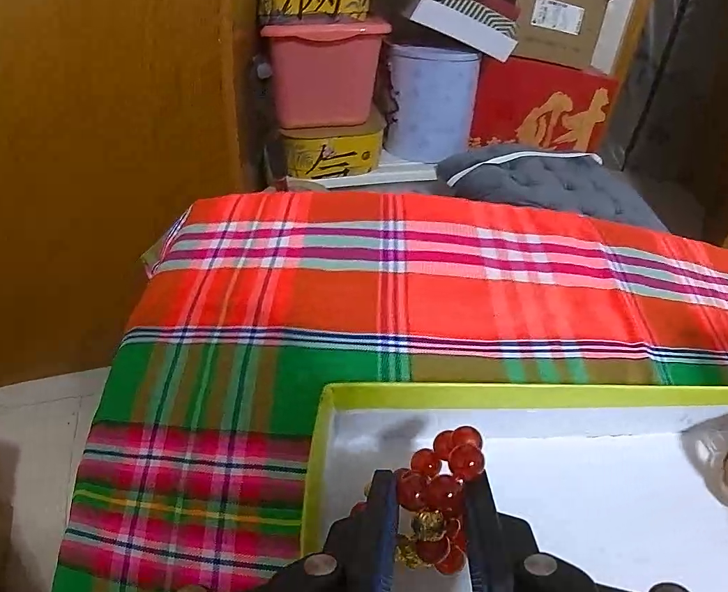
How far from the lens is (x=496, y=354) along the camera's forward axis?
0.188m

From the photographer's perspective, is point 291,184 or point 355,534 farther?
point 291,184

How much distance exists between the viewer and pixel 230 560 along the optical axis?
0.395 ft

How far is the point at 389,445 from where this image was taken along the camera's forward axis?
14.7cm

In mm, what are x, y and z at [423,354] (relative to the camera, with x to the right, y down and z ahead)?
(26, 26, 187)

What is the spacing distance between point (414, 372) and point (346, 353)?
0.031 metres

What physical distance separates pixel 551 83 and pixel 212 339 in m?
0.992

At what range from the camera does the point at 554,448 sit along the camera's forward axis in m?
0.148

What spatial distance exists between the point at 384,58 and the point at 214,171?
451 millimetres

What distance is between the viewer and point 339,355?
184 millimetres

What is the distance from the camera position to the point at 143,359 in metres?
0.182

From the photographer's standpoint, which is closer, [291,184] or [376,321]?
[376,321]

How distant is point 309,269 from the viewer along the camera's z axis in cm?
22.3

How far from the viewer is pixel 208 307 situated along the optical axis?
0.205 meters

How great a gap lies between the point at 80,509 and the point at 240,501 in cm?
7.2

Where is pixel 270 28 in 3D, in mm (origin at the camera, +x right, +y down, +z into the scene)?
(-177, -467, 629)

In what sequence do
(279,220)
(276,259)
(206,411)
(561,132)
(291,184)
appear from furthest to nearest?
(561,132)
(291,184)
(279,220)
(276,259)
(206,411)
